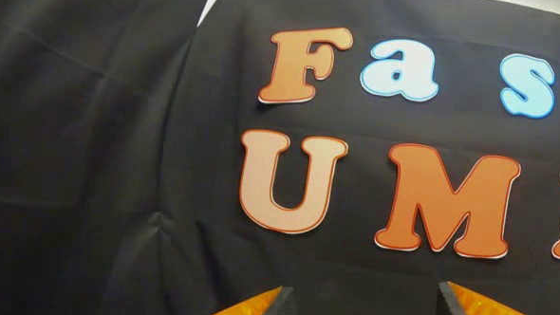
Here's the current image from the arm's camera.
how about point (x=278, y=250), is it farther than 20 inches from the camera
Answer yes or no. Yes.
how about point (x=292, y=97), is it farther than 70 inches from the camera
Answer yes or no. No.
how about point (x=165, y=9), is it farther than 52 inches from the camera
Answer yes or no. No.
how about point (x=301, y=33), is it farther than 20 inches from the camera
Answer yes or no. Yes.
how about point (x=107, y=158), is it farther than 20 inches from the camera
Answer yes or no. Yes.
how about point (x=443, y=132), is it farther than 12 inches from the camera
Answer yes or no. Yes.
